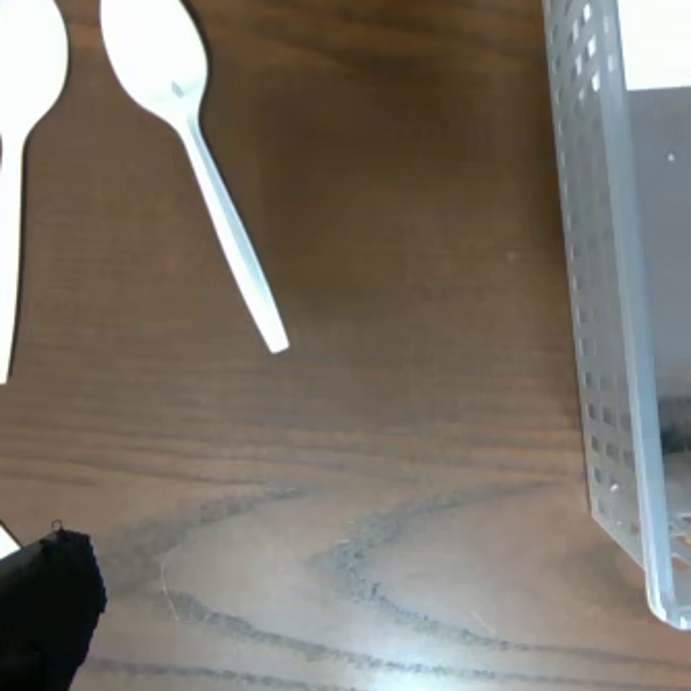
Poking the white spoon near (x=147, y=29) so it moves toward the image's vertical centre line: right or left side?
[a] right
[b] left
[b]
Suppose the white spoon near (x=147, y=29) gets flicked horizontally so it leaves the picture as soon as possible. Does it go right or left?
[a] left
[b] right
[a]
